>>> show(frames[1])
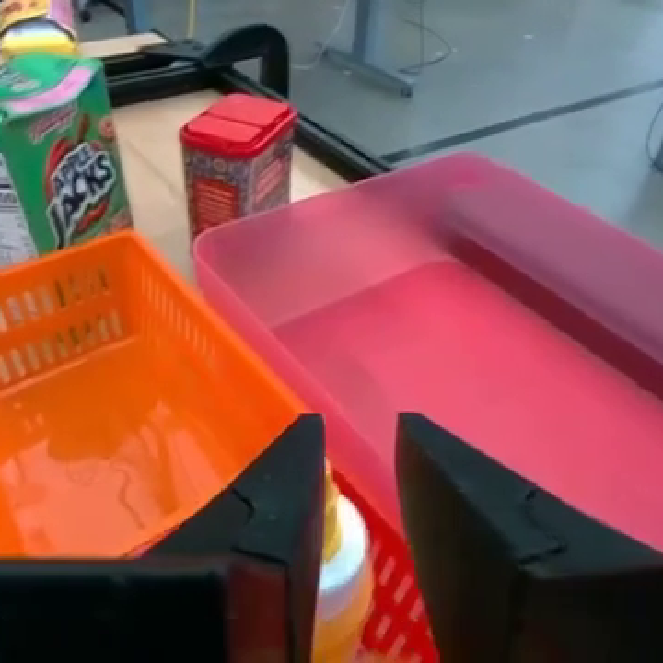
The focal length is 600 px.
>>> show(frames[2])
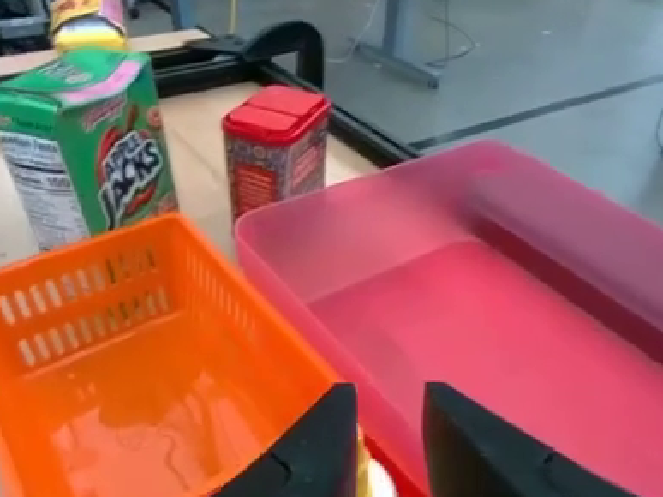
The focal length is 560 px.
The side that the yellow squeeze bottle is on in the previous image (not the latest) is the left.
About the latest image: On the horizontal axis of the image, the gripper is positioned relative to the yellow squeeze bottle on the right.
